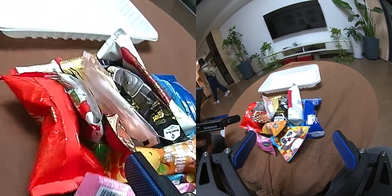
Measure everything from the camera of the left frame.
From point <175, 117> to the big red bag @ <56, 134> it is 14.3cm.
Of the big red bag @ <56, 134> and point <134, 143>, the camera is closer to the big red bag @ <56, 134>.
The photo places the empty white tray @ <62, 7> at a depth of 37.9cm.
